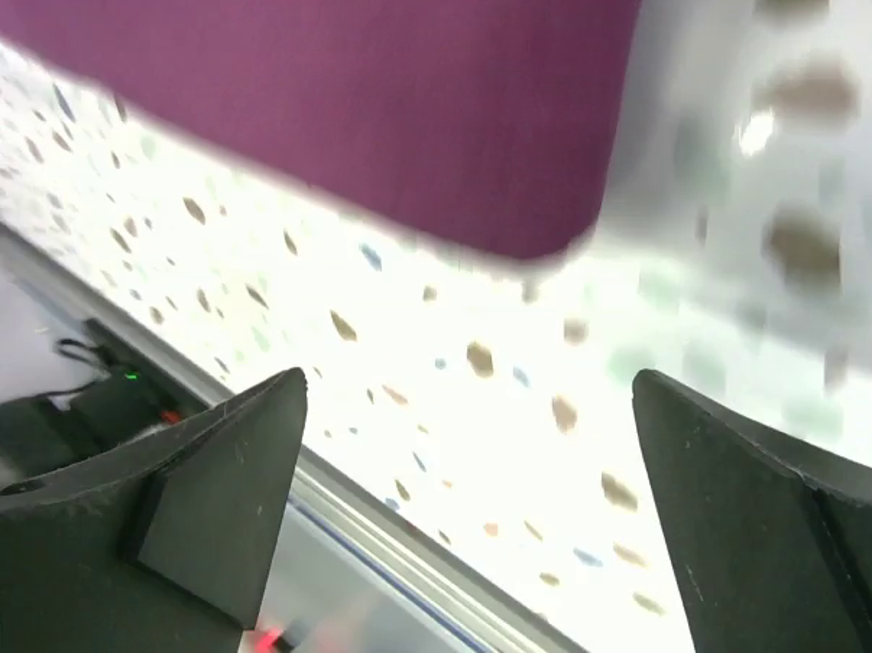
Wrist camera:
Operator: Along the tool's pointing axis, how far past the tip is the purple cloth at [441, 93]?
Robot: 52 mm
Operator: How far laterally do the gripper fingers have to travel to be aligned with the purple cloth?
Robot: left 7 mm
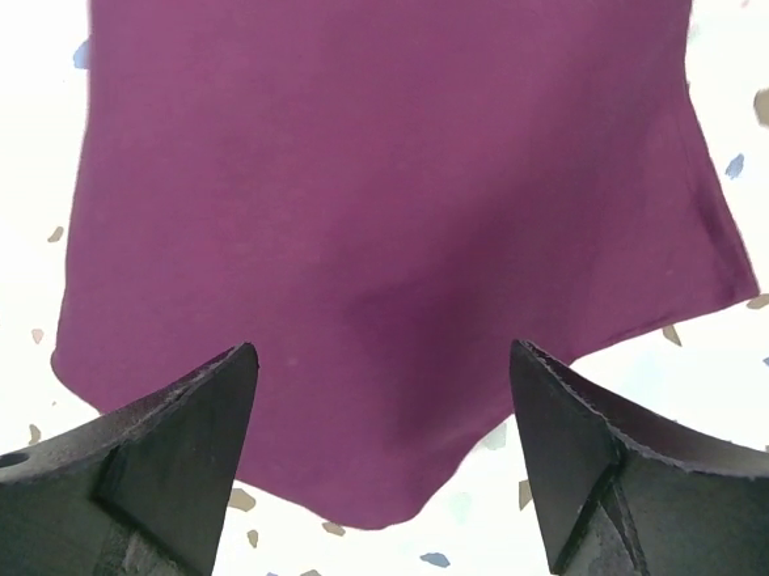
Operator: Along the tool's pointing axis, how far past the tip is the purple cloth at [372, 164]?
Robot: 82 mm
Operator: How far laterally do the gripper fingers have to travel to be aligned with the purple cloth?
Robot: left 7 mm
